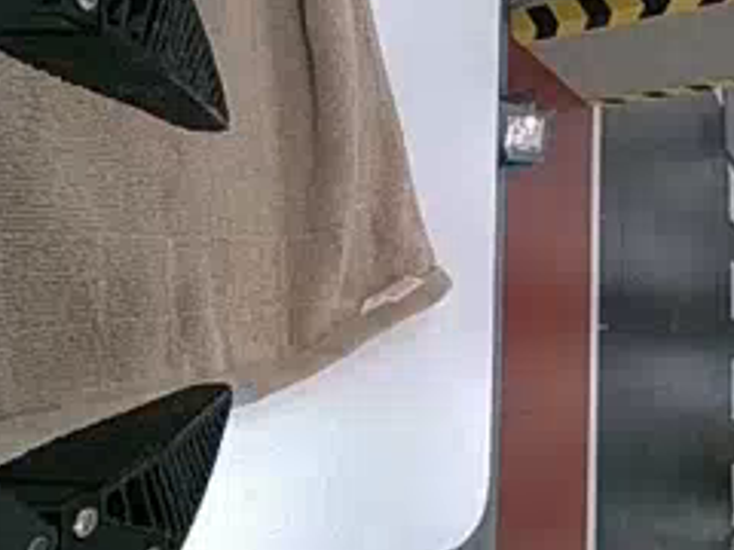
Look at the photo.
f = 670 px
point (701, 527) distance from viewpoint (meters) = 4.6
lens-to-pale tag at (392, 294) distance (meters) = 0.4
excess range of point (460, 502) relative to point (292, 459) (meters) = 0.1
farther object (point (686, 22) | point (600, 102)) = point (600, 102)
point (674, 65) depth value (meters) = 2.3
